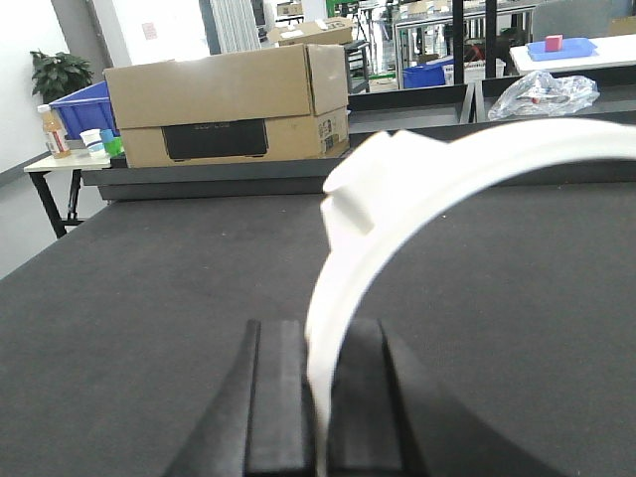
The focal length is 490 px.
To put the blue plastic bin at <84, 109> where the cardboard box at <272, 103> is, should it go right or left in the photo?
right
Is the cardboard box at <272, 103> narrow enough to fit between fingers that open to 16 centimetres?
no
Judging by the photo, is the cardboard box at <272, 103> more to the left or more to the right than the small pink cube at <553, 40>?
left
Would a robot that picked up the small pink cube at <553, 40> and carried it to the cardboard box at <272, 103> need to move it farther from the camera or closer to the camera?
closer
